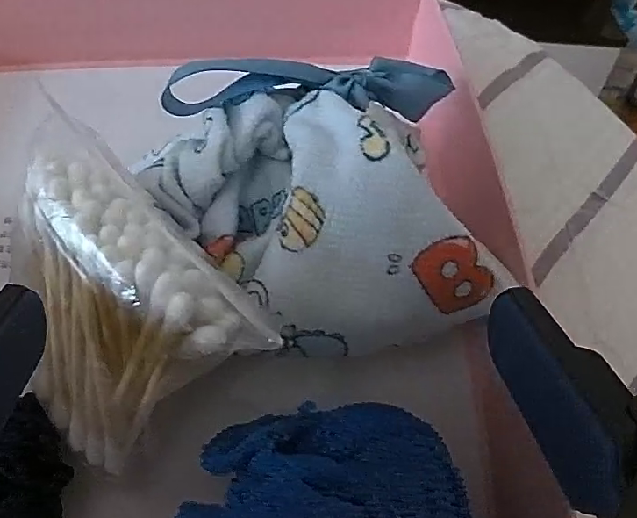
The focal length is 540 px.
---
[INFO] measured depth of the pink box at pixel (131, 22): 22.2 centimetres
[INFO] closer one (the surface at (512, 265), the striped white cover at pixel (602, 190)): the surface at (512, 265)
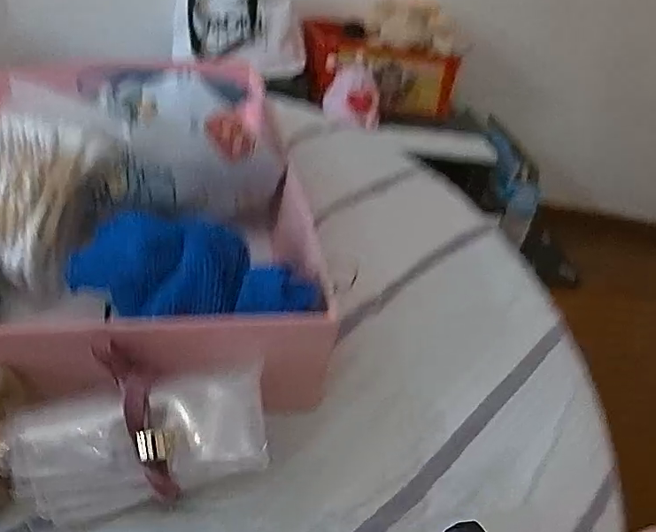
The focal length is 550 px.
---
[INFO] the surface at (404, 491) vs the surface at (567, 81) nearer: the surface at (404, 491)
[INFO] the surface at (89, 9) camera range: 119.7 centimetres
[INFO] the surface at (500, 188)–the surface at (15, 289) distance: 136.4 centimetres
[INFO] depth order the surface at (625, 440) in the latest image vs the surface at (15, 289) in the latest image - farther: the surface at (625, 440) in the latest image
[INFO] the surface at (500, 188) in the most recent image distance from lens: 141.9 centimetres
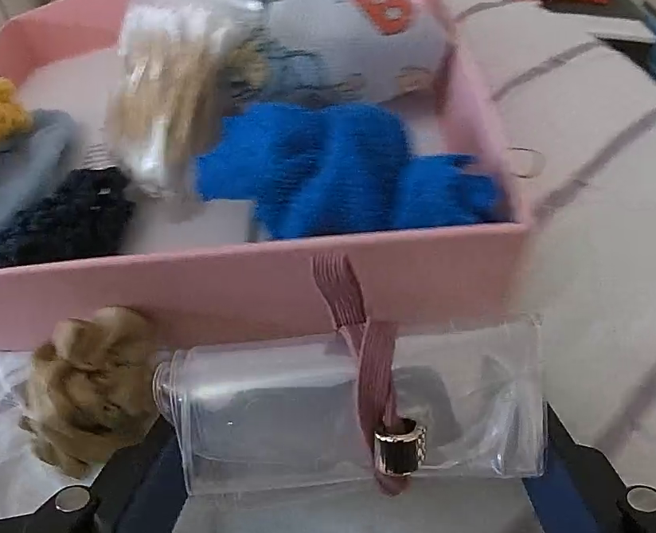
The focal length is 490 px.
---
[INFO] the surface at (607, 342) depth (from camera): 14.0 centimetres
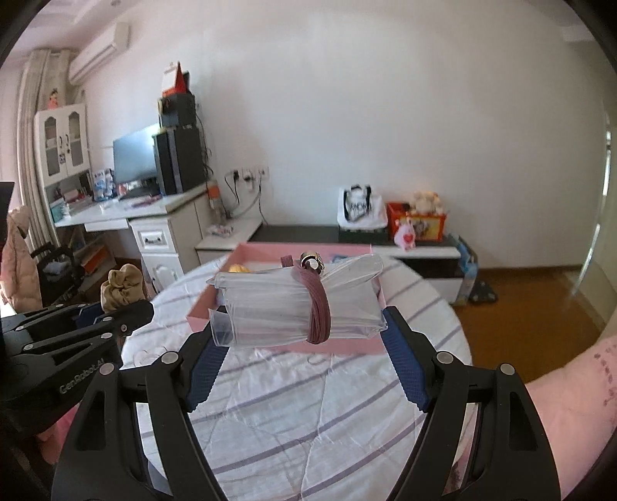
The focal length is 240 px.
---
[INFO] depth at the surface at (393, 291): 44.2 centimetres
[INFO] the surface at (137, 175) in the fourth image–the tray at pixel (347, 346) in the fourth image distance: 192.2 centimetres
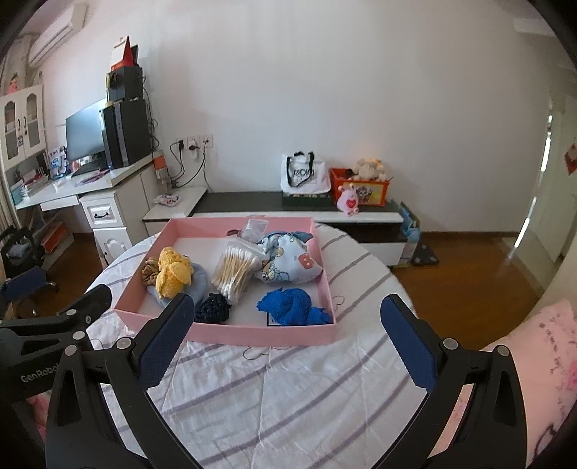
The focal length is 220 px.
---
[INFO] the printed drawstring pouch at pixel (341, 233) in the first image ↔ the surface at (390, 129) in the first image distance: 2.9 centimetres
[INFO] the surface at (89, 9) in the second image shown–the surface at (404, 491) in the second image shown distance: 139.9 centimetres
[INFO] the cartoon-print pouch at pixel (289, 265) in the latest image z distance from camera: 31.0 centimetres
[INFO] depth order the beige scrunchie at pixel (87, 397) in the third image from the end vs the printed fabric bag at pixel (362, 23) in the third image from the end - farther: the printed fabric bag
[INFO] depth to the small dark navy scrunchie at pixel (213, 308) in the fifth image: 27.7 centimetres
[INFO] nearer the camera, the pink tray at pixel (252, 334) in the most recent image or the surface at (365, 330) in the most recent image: the pink tray at pixel (252, 334) in the most recent image
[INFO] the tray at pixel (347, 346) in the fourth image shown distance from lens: 31.1 centimetres
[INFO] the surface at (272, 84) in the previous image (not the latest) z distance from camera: 123.8 centimetres
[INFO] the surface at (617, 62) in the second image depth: 159.3 centimetres
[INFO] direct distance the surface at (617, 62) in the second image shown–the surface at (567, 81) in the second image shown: 22.3 centimetres
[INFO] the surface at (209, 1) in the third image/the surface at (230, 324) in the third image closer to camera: the surface at (230, 324) in the third image
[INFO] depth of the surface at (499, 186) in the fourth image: 130.2 centimetres
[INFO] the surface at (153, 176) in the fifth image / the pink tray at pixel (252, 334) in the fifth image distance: 143.0 centimetres
